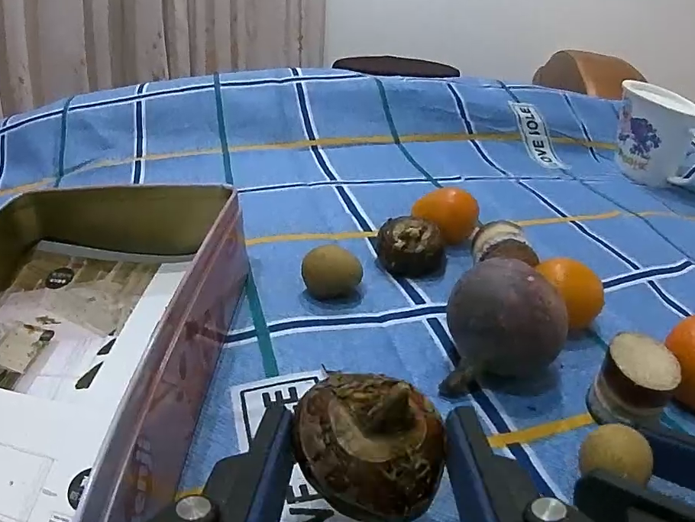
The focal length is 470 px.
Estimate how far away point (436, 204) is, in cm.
26.9
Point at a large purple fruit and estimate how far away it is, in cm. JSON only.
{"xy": [507, 318], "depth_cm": 16.5}
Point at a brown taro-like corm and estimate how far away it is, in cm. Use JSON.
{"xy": [367, 435], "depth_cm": 10.4}
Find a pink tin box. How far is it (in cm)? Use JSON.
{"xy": [185, 335], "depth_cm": 15.1}
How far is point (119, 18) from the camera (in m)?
1.056
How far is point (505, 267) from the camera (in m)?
0.174
